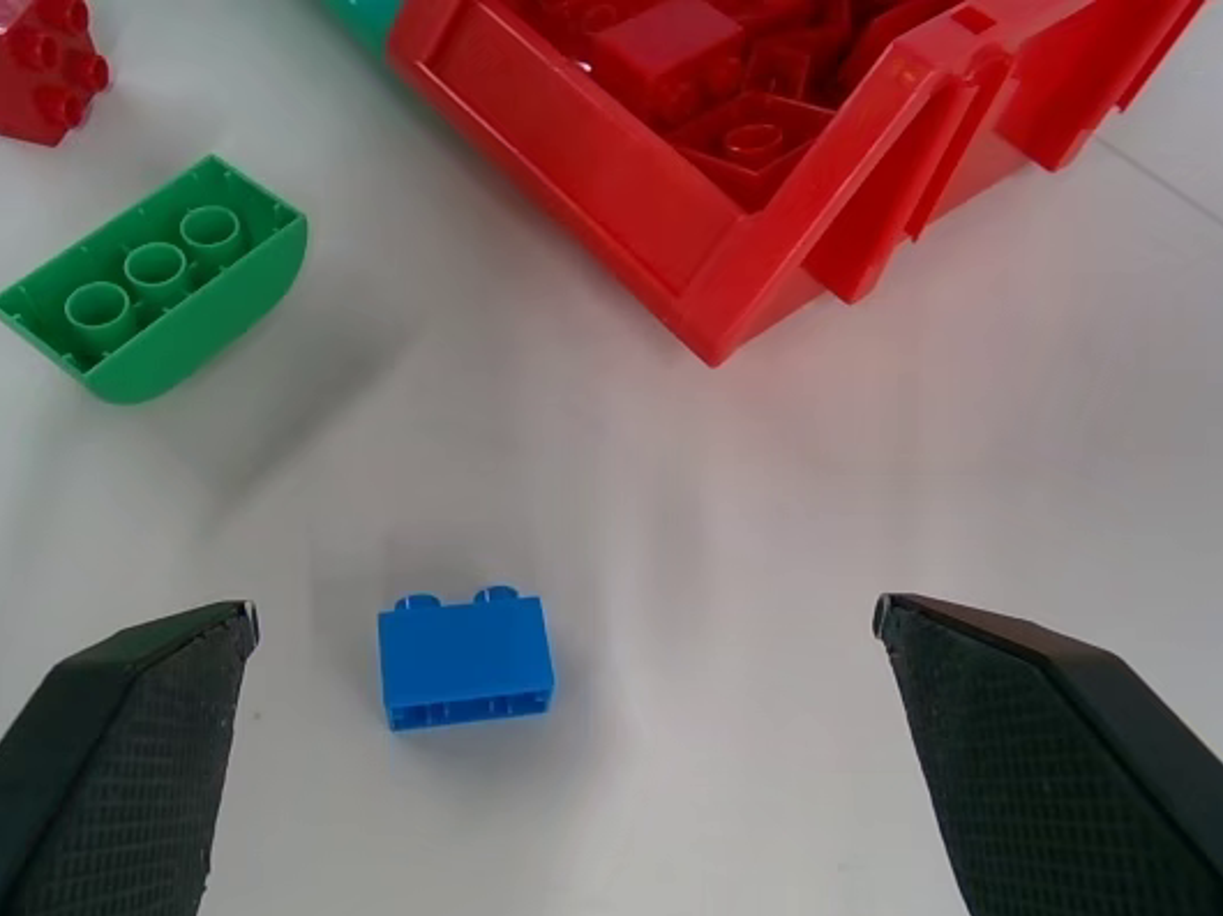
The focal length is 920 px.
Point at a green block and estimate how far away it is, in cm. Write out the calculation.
Pixel: (181, 275)
Edges: (56, 359), (289, 206)
Apparent span = sqrt((289 - 56)^2 + (359 - 206)^2) = 279 px
Actual span: about 6.0 cm
Depth = focal length * actual span / apparent span = 920 * 6.0 / 279 = 19.8 cm
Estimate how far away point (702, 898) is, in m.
0.170
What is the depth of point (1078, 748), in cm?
6.9
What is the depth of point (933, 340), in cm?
23.7
